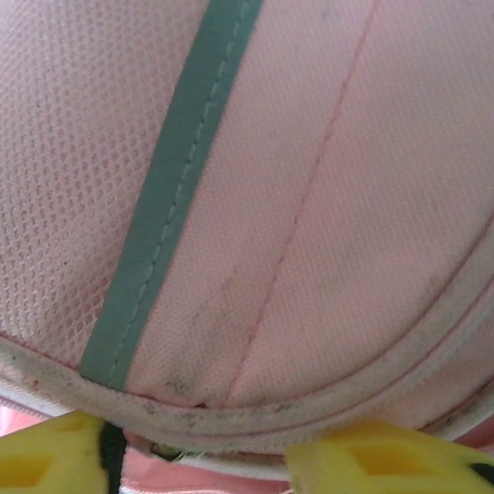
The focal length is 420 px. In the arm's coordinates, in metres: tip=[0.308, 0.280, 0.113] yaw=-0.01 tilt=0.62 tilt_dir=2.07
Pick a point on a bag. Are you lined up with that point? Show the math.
Bag: at (236, 230)
Going straight down, the gripper lands at: (203, 420)
Gap right in the picture: about 0.012 m
Gap up in the picture: about 0.039 m
Picture right, in the arm's axes = (cos(yaw), sin(yaw)) = (cos(-0.01), sin(-0.01)) = (1.000, -0.010)
Picture up, in the arm's axes = (-sin(yaw), cos(yaw)) = (0.010, 1.000)
Move = gap right * picture right + gap up * picture up = 0.012 * (1.000, -0.010) + 0.039 * (0.010, 1.000) = (0.012, 0.039) m
Goal = tip + move = (0.308, 0.280) + (0.012, 0.039) = (0.320, 0.319) m
Length of the move = sqrt(0.012^2 + 0.039^2) = 0.041 m
Lined up (within 0.02 m)? 0.041 >= 0.02, so no
